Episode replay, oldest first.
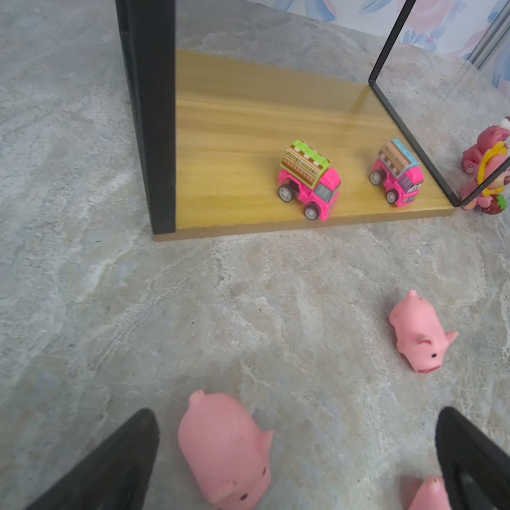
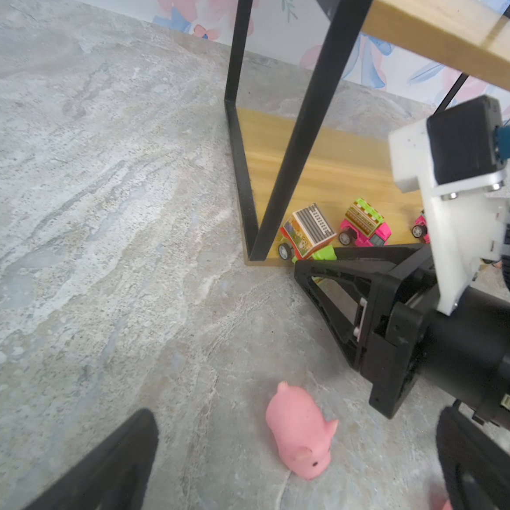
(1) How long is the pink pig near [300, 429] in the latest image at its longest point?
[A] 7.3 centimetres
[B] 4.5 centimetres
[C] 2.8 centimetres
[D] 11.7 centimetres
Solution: B
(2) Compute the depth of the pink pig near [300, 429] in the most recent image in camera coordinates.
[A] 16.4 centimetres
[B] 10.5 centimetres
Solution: A
